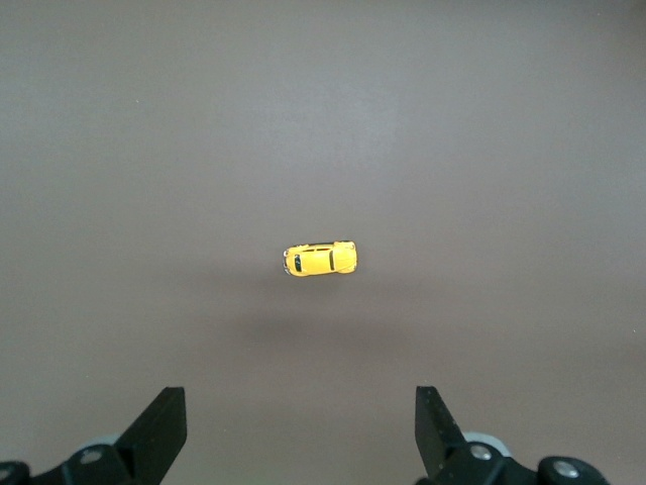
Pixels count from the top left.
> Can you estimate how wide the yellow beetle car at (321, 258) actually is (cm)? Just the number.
5
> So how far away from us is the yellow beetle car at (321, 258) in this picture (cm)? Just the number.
57
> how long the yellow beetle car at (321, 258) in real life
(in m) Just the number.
0.11
